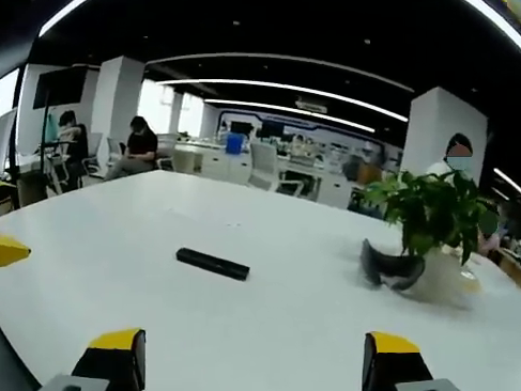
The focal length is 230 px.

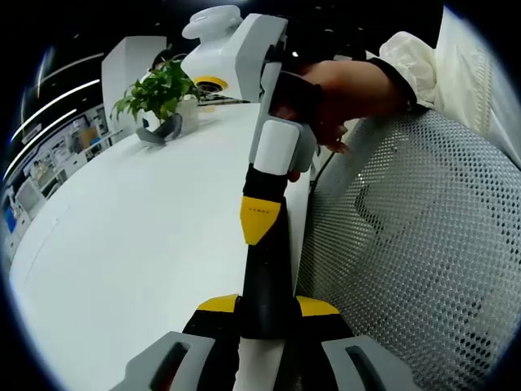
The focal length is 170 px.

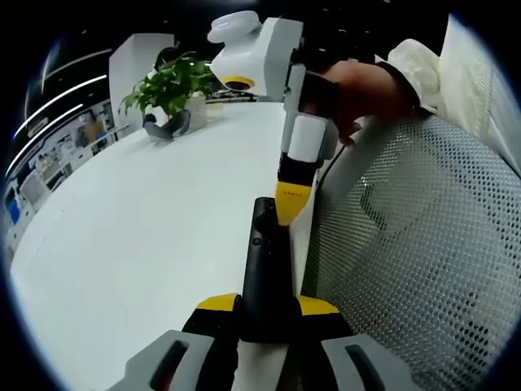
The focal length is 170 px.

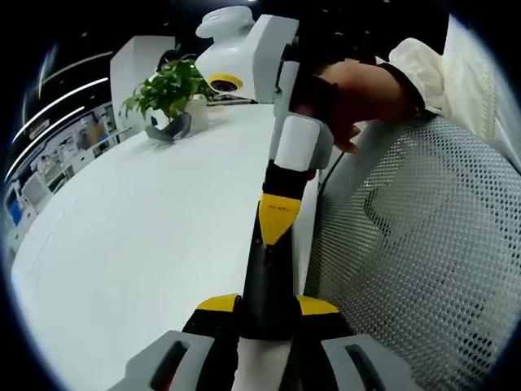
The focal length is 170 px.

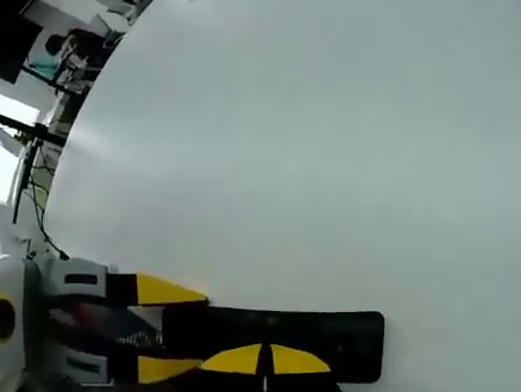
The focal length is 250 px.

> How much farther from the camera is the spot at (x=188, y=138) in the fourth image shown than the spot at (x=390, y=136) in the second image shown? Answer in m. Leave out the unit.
0.368
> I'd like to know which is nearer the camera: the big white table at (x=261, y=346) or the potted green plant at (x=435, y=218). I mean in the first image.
big white table
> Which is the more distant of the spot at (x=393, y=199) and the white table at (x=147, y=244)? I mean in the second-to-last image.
white table at (x=147, y=244)
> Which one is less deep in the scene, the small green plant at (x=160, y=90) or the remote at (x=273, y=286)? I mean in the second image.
remote
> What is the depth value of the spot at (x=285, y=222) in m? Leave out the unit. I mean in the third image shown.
0.146
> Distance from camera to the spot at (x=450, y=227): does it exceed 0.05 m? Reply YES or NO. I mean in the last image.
YES
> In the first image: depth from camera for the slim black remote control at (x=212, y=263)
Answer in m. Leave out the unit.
0.409
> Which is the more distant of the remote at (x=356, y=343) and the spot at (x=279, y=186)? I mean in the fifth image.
spot at (x=279, y=186)
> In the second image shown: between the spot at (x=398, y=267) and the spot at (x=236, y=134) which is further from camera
spot at (x=236, y=134)
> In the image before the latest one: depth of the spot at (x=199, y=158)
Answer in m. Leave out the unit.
0.343
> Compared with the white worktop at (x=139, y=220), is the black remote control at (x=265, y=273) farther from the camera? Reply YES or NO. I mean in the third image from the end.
NO
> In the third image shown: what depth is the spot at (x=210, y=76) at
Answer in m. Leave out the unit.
0.491
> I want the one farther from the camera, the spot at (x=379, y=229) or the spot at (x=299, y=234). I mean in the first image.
spot at (x=379, y=229)
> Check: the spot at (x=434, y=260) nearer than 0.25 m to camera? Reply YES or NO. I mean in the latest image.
YES
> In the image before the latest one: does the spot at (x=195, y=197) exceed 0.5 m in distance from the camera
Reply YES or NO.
NO
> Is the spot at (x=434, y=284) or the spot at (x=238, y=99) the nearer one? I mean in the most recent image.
spot at (x=434, y=284)
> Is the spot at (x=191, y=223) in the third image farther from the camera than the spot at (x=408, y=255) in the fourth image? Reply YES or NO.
YES
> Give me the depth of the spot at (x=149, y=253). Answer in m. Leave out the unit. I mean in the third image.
0.151
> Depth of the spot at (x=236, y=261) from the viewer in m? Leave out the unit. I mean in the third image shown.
0.152
